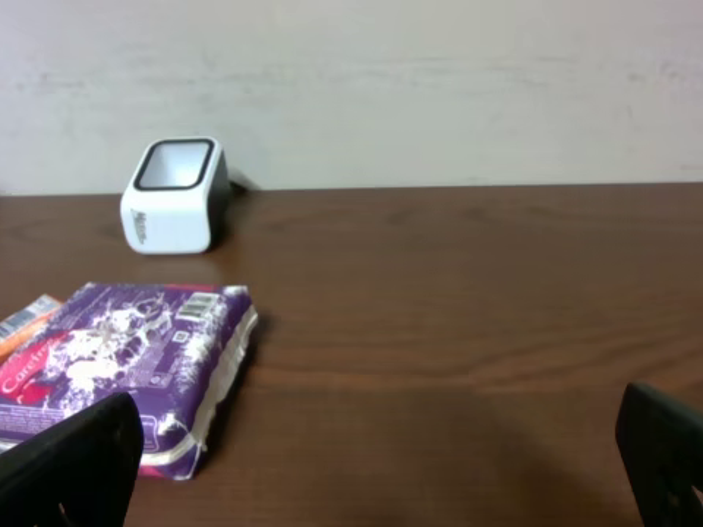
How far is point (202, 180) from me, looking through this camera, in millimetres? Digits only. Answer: 473
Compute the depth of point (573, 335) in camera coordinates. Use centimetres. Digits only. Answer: 34.8
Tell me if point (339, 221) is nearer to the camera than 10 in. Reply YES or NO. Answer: NO
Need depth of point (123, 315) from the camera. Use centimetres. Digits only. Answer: 30.8
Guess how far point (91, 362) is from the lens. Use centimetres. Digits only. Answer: 27.1
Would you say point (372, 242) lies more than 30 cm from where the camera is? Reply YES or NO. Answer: YES
